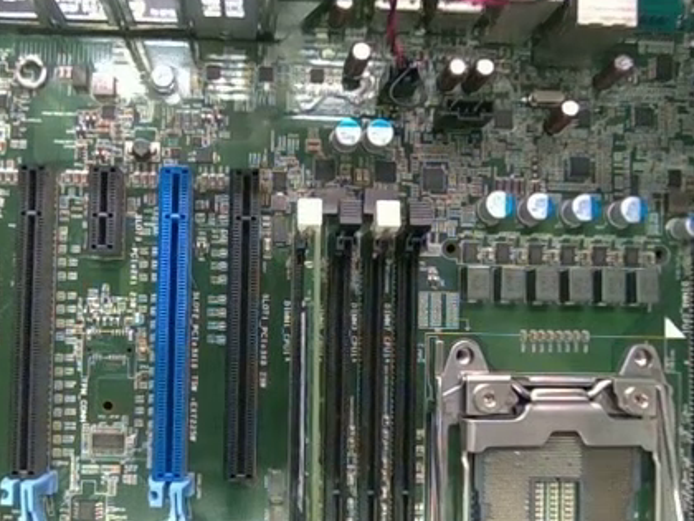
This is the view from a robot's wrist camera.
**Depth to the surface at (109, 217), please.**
Roughly 18.6 cm

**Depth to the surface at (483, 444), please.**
Roughly 19.4 cm

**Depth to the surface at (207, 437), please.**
Roughly 18.9 cm

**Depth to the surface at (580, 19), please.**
Roughly 18.9 cm

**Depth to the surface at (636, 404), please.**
Roughly 20.3 cm

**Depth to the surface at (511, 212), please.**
Roughly 21.1 cm

